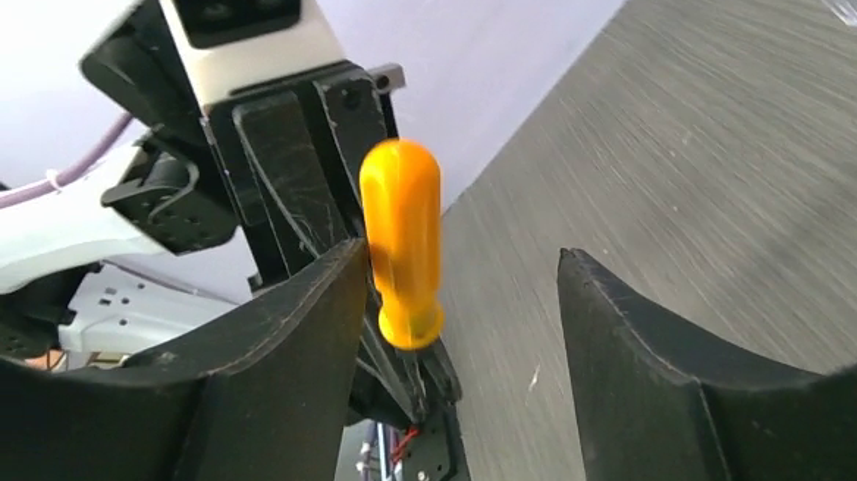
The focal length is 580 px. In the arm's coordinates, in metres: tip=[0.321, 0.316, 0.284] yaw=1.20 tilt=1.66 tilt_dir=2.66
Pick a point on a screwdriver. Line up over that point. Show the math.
Screwdriver: at (399, 176)
Spot straight below the gripper: (461, 252)
Error right in the picture ≈ 0.008 m, ignoring height (the point only appears left of the landing spot because of the viewpoint)
Error up in the picture ≈ 0.003 m
Picture right, in the arm's axes = (cos(yaw), sin(yaw)) = (cos(1.20), sin(1.20)) = (0.362, 0.932)
Picture up, in the arm's axes = (-sin(yaw), cos(yaw)) = (-0.932, 0.362)
Move = error right * picture right + error up * picture up = 0.008 * (0.362, 0.932) + 0.003 * (-0.932, 0.362) = (0.000, 0.009) m
New position = tip + move = (0.321, 0.316) + (0.000, 0.009) = (0.321, 0.325) m
Distance to move = sqrt(0.000^2 + 0.009^2) = 0.009 m
Lined up before moving (within 0.02 m)? 0.009 < 0.02, so yes
